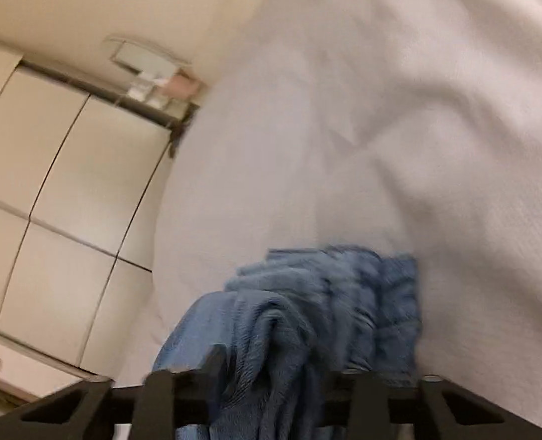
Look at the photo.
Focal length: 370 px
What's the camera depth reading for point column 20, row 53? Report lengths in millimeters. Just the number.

1833

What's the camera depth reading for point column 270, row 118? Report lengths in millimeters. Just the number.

445

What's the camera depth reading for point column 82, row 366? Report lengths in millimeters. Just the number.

2009

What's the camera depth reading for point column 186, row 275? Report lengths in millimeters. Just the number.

455

